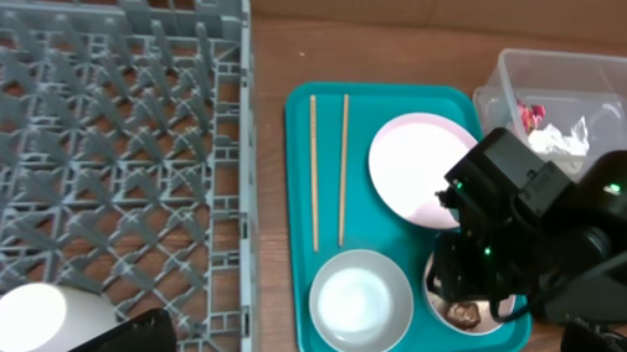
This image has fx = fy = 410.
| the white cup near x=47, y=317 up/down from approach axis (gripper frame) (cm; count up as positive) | -16.7 |
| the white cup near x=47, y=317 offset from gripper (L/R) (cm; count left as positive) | 26.4 |
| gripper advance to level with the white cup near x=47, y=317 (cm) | 17.6 |
